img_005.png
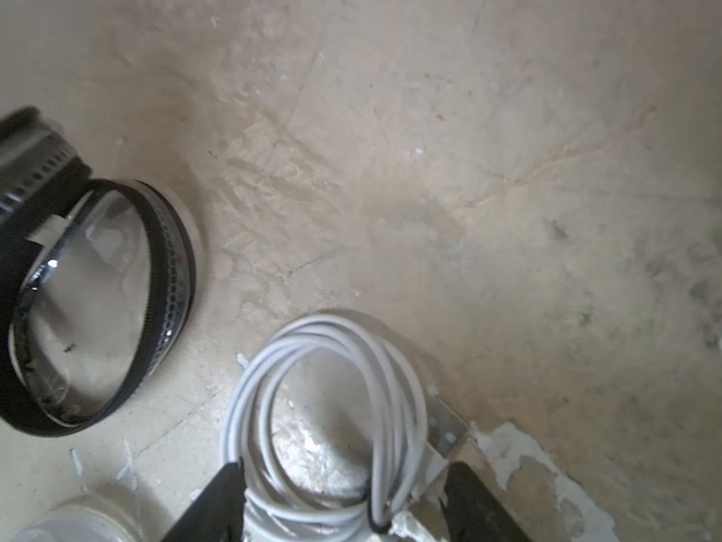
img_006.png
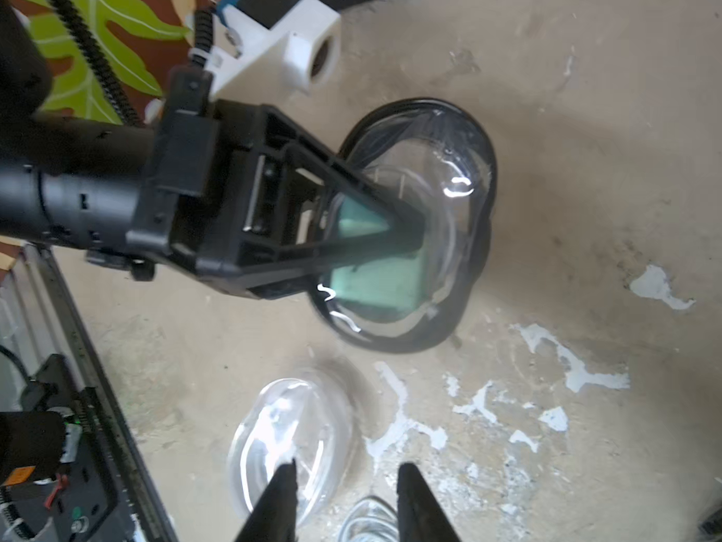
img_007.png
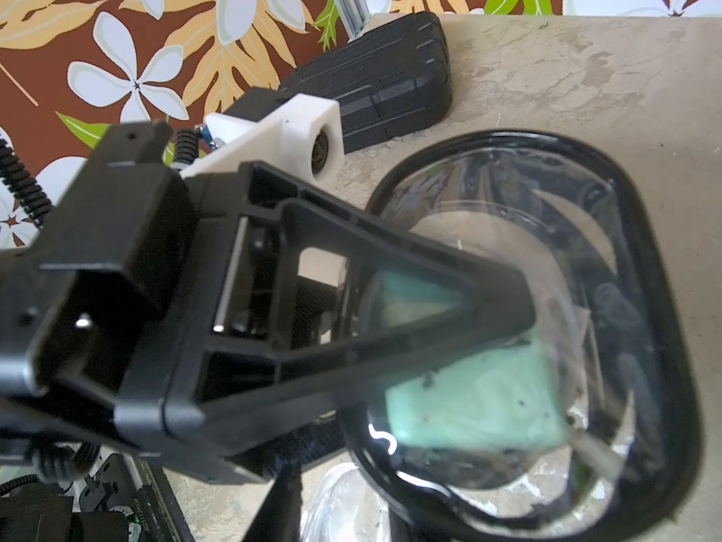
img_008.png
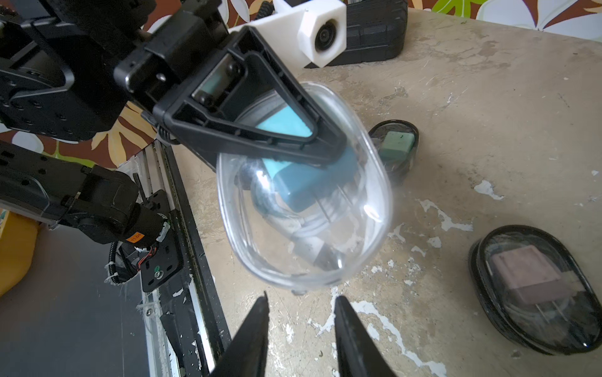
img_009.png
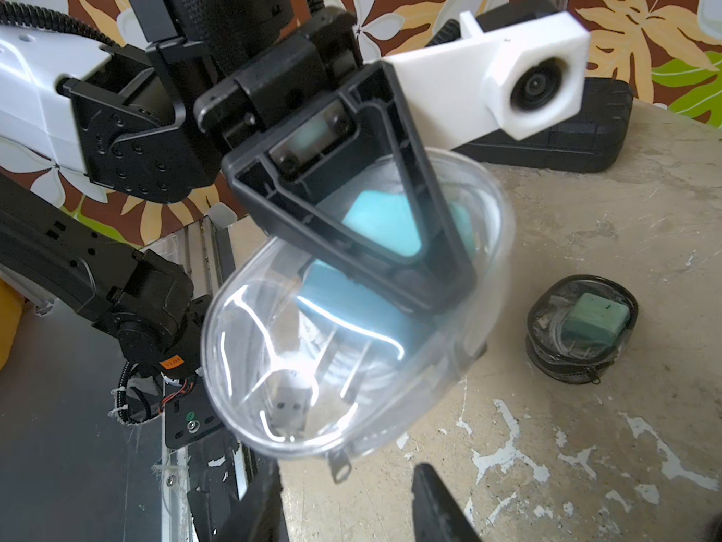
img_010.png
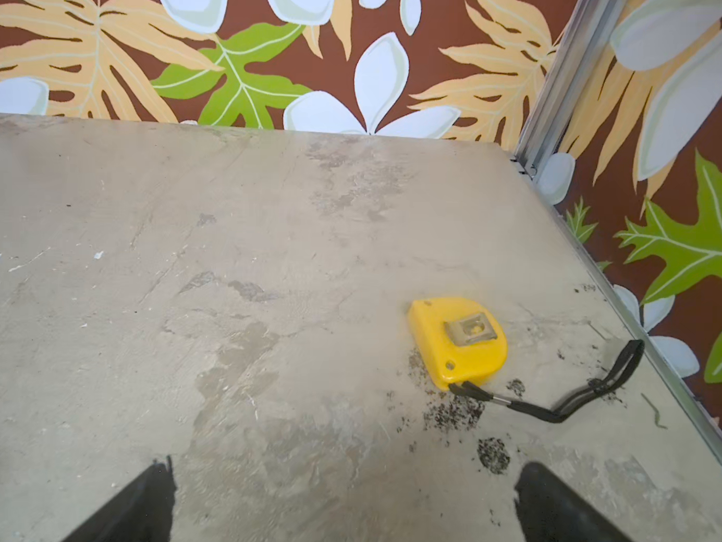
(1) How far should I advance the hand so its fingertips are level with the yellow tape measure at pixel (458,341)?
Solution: 12.0 cm
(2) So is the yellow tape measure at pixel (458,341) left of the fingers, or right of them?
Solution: right
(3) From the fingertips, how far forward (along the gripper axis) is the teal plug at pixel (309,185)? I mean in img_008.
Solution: 2.6 cm
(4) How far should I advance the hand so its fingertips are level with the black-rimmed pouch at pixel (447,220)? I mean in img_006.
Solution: 8.8 cm
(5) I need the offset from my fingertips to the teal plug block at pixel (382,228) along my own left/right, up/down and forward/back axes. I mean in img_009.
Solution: right: 1.0 cm; up: 5.7 cm; forward: 3.3 cm
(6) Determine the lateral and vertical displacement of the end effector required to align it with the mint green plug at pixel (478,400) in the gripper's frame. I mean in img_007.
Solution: right: 3.1 cm; up: 2.9 cm
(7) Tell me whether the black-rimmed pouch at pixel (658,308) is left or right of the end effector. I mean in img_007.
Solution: right
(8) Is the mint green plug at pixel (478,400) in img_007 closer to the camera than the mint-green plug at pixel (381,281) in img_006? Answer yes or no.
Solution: yes
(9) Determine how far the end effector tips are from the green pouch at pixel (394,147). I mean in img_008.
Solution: 28.2 cm
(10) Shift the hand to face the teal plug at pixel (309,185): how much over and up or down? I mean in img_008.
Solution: right: 0.4 cm; up: 4.5 cm
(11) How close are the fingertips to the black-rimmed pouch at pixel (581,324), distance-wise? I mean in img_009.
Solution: 33.2 cm
